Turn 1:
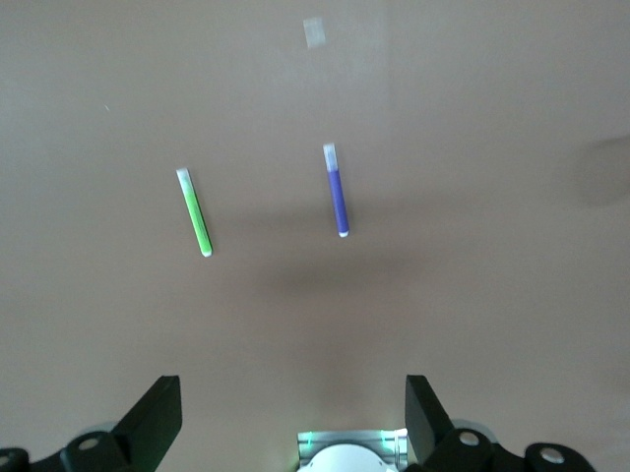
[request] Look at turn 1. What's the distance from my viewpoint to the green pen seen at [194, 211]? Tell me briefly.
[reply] Depth: 55.6 cm.
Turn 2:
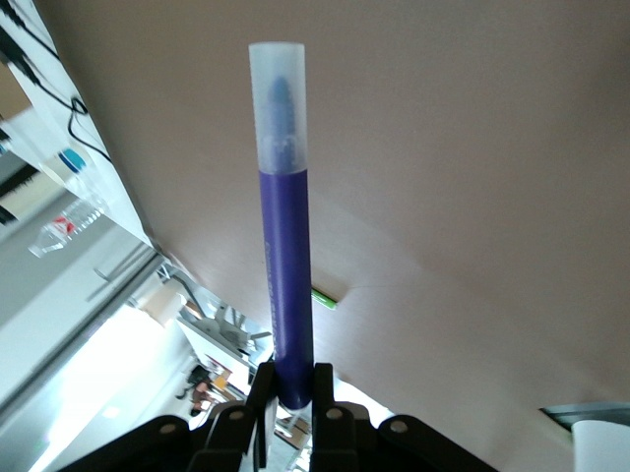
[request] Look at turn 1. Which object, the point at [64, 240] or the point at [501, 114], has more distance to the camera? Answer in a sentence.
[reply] The more distant is the point at [64, 240].
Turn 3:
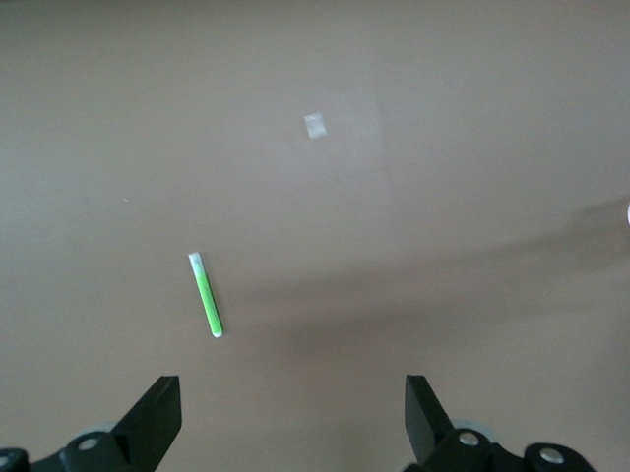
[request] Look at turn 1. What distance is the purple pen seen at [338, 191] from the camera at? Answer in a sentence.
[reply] I'd estimate 54.3 cm.
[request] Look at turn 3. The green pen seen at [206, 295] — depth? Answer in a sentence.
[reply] It's about 57.2 cm away.
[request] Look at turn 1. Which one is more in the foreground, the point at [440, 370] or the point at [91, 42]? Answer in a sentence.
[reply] The point at [91, 42] is nearer the lens.
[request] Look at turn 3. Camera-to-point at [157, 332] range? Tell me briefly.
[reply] Around 59.2 cm.
